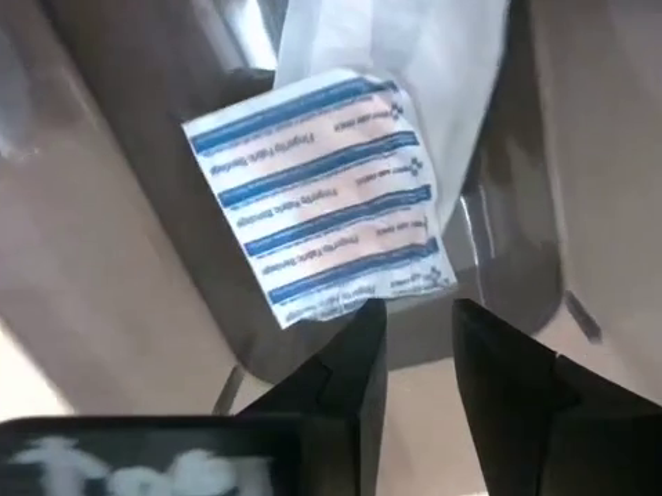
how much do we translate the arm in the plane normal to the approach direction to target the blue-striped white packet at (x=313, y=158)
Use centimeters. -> Jog 3 centimetres to the left and 4 centimetres up.
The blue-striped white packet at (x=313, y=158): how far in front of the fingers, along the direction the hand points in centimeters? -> It's 3 centimetres.
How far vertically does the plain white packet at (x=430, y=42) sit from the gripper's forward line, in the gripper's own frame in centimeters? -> Shift 6 centimetres up to line up.
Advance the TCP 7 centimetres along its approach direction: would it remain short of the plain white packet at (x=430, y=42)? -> No.
